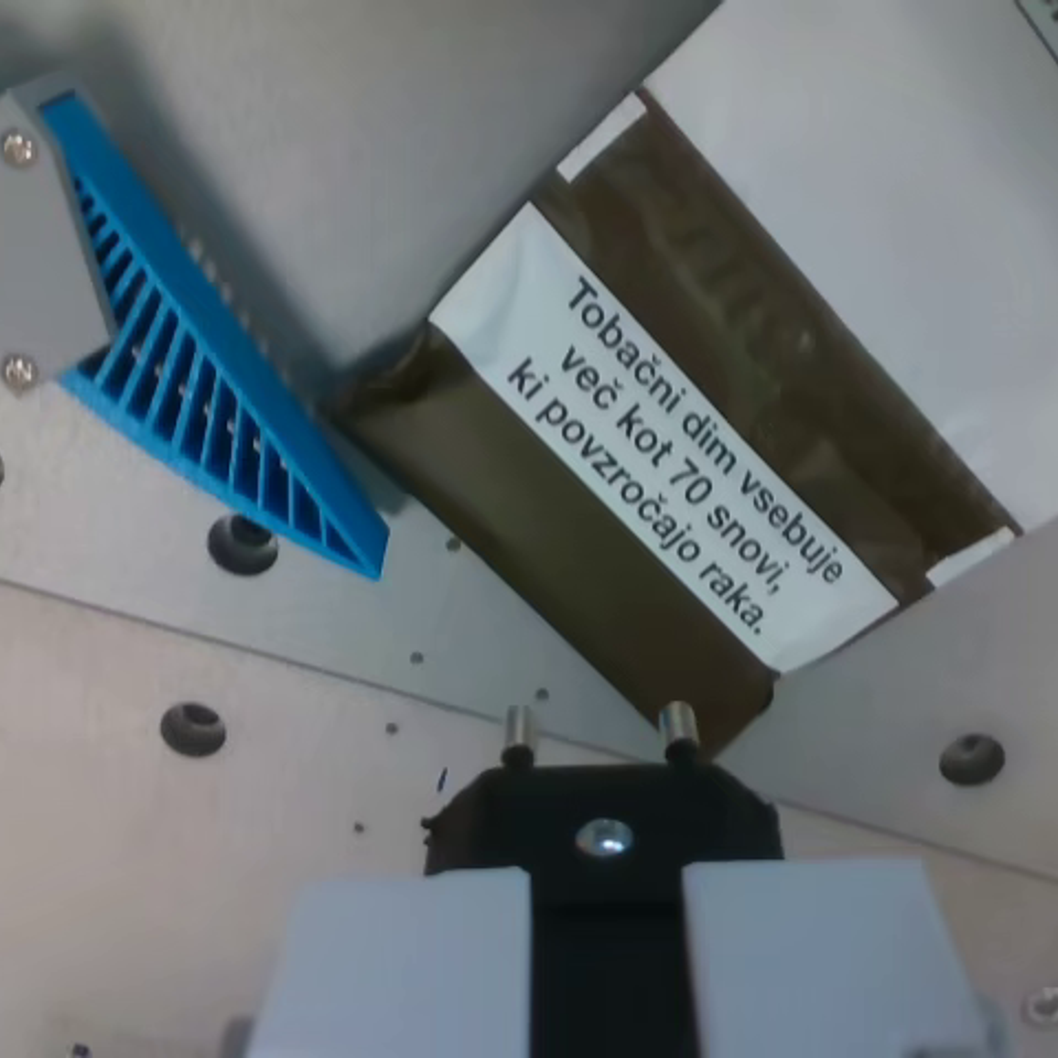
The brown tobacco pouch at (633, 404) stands 0.6 inches high.
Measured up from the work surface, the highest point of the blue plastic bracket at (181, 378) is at 1.3 inches.
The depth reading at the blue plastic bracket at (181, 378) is 12.0 inches.
